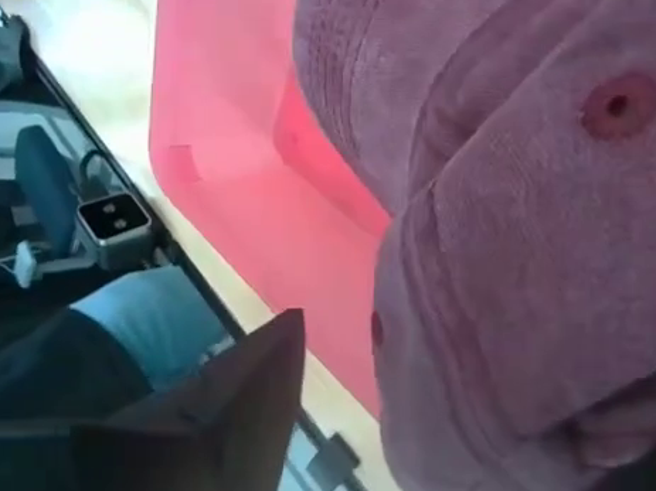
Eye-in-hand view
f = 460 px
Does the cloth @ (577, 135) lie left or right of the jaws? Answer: right
